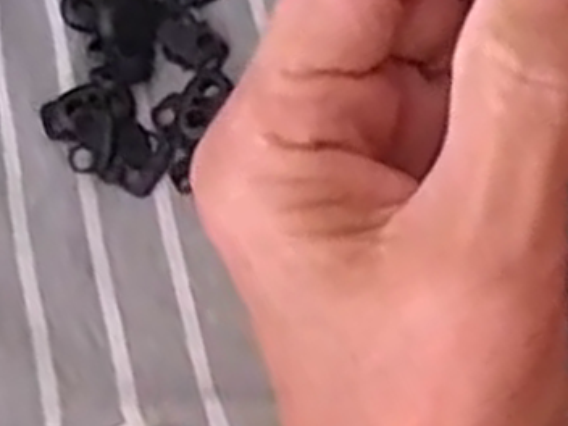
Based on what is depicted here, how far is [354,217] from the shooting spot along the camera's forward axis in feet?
0.643

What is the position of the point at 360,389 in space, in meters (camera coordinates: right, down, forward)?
(0.012, 0.027, 0.193)

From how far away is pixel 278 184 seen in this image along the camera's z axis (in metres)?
0.196

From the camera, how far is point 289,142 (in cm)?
19.5

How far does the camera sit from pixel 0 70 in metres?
0.363

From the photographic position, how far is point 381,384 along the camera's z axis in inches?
7.54

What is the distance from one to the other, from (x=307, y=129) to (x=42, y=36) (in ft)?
0.610

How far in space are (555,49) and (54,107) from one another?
19.7 cm

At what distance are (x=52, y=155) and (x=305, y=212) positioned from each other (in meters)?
0.170

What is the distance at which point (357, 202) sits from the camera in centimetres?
19.7

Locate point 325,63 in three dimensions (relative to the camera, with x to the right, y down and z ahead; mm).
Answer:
(7, -24, 198)

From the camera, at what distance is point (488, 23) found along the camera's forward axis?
185 millimetres

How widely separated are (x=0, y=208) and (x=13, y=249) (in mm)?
13

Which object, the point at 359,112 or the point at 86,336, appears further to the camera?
the point at 86,336

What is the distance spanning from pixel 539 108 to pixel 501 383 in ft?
0.137

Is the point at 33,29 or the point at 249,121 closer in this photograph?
the point at 249,121

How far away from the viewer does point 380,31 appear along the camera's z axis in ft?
0.658

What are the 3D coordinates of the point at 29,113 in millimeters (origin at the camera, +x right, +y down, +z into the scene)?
(-72, -28, 354)

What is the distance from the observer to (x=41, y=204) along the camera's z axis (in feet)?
1.138

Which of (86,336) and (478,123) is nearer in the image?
(478,123)
